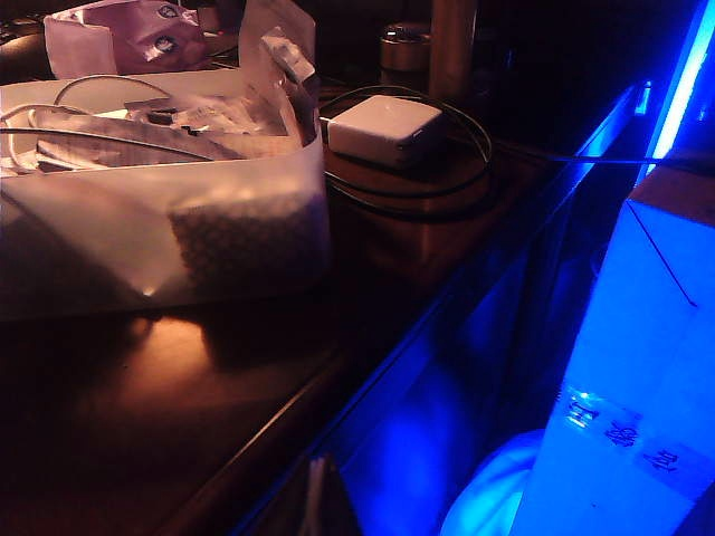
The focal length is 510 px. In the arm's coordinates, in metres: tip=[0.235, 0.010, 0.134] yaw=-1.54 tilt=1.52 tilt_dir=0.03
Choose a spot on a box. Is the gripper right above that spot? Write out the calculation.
Box: pixel (158, 235)
Where the gripper would land: below the image
Offset right in the image: about -0.099 m
Offset up in the image: about 0.161 m
Image right, in the arm's axes = (cos(yaw), sin(yaw)) = (cos(-1.54), sin(-1.54)) = (0.031, -1.000)
Image up, in the arm's axes = (-sin(yaw), cos(yaw)) = (1.000, 0.031)
Move = offset right * image right + offset up * image up = -0.099 * (0.031, -1.000) + 0.161 * (1.000, 0.031) = (0.158, 0.104) m
New position = tip + move = (0.235, 0.010) + (0.158, 0.104) = (0.393, 0.114) m
Length of the move = sqrt(0.158^2 + 0.104^2) = 0.189 m
Lined up (within 0.02 m)? 0.189 >= 0.02, so no
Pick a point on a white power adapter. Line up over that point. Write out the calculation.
White power adapter: pixel (382, 125)
Where the gripper would land: below the image
Offset right in the image: about 0.016 m
Offset up in the image: about 0.349 m
Image right, in the arm's axes = (cos(yaw), sin(yaw)) = (cos(-1.54), sin(-1.54)) = (0.031, -1.000)
Image up, in the arm's axes = (-sin(yaw), cos(yaw)) = (1.000, 0.031)
Move = offset right * image right + offset up * image up = 0.016 * (0.031, -1.000) + 0.349 * (1.000, 0.031) = (0.349, -0.005) m
New position = tip + move = (0.235, 0.010) + (0.349, -0.005) = (0.584, 0.005) m
Length of the move = sqrt(0.349^2 + (-0.005)^2) = 0.349 m
Lined up before moving (within 0.02 m)? 0.349 >= 0.02, so no
